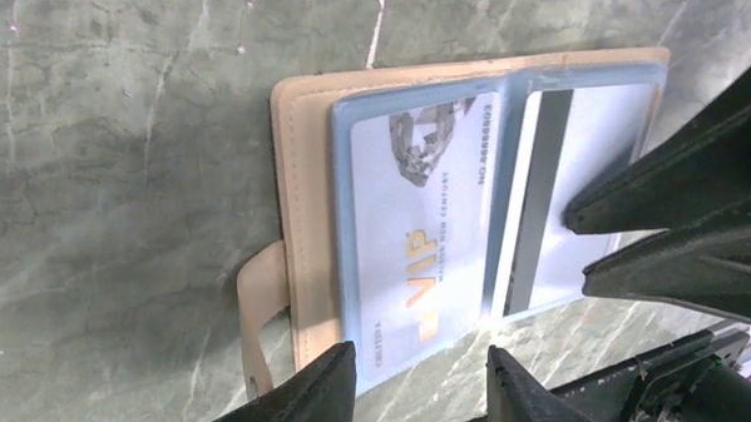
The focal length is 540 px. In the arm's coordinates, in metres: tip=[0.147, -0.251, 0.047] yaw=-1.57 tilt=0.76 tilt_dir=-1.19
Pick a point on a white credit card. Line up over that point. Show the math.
White credit card: at (423, 148)
Where the gripper would land: (367, 312)
Error right in the image ~ 0.023 m
Error up in the image ~ 0.046 m
Image right, in the arm's axes = (cos(yaw), sin(yaw)) = (cos(-1.57), sin(-1.57)) = (0.001, -1.000)
Image up, in the arm's axes = (-sin(yaw), cos(yaw)) = (1.000, 0.001)
Move = error right * image right + error up * image up = 0.023 * (0.001, -1.000) + 0.046 * (1.000, 0.001) = (0.046, -0.023) m
Target = tip + move = (0.147, -0.251) + (0.046, -0.023) = (0.193, -0.274) m
Distance to move = sqrt(0.046**2 + (-0.023)**2) = 0.051 m
Lined up already (within 0.02 m)? 0.051 >= 0.02, so no
